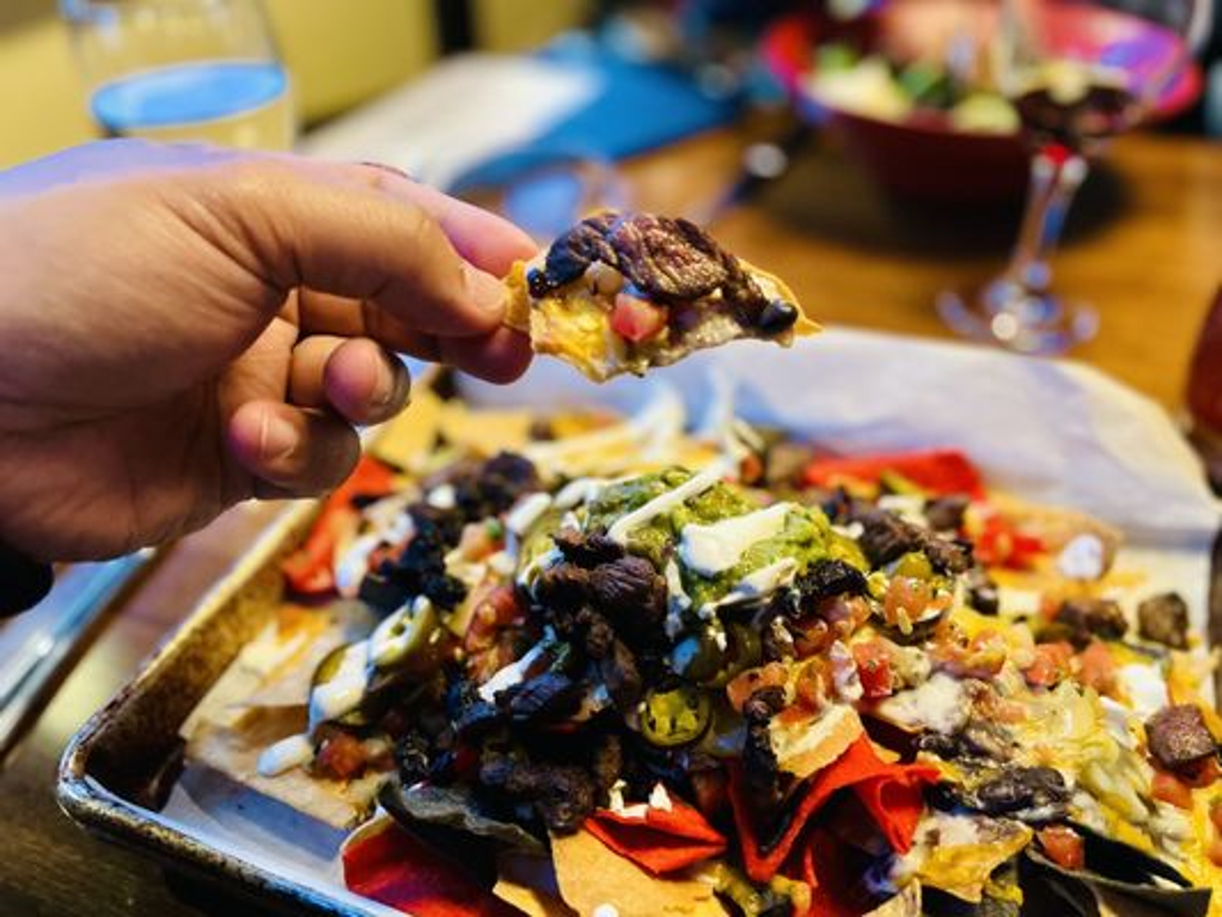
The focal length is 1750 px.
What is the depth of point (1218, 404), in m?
0.49
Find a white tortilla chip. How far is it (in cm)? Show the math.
Pixel: (606, 347)
Edge pixels: (505, 322), (817, 331)
Apparent size = √((817 - 505)² + (331 - 322)²) = 312 px
Actual size ≈ 6.9 cm
Depth = focal length · actual size / apparent size = 1750 · 6.9 / 312 = 38.7 cm
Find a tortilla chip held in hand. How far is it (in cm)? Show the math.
Pixel: (645, 296)
Edge pixels: (510, 292), (796, 301)
Apparent size = √((796 - 510)² + (301 - 292)²) = 286 px
Actual size ≈ 6.3 cm
Depth = focal length · actual size / apparent size = 1750 · 6.3 / 286 = 38.5 cm
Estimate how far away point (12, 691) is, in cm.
44.2
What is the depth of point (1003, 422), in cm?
49.8
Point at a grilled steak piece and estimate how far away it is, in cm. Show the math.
Pixel: (1179, 737)
Edge pixels: (1156, 714), (1204, 759)
Apparent size = √((1204 - 1156)² + (759 - 714)²) = 66 px
Actual size ≈ 1.5 cm
Depth = focal length · actual size / apparent size = 1750 · 1.5 / 66 = 39.8 cm
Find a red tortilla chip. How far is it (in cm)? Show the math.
Pixel: (837, 776)
Edge pixels: (739, 835), (936, 773)
Apparent size = √((936 - 739)² + (835 - 773)²) = 207 px
Actual size ≈ 4.4 cm
Depth = focal length · actual size / apparent size = 1750 · 4.4 / 207 = 37.2 cm
